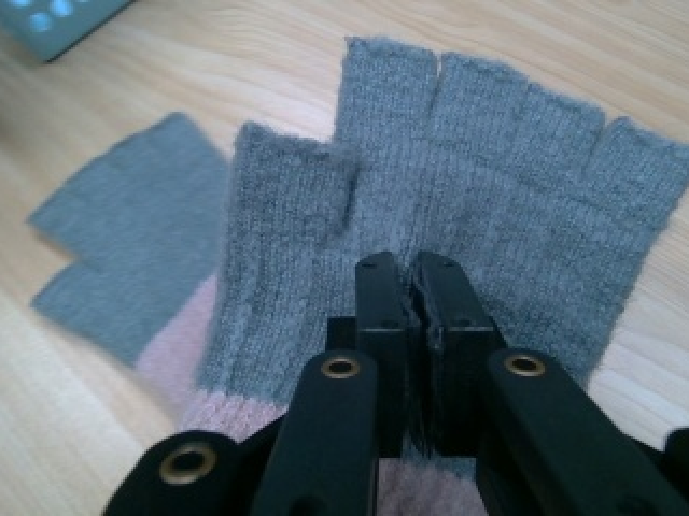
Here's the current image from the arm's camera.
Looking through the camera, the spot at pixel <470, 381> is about 3 inches away.
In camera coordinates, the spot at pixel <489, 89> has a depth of 4 inches.
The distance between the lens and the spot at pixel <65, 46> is 11 inches.
